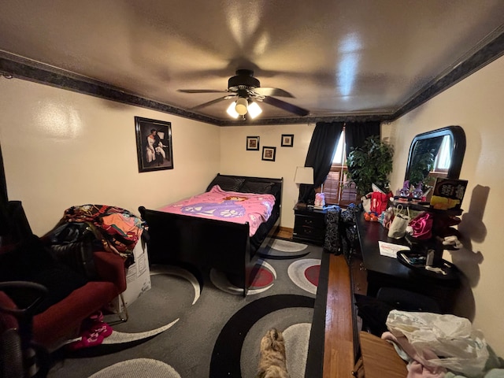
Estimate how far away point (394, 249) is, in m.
1.598
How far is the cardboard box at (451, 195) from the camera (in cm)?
125.5
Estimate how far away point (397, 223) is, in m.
1.770
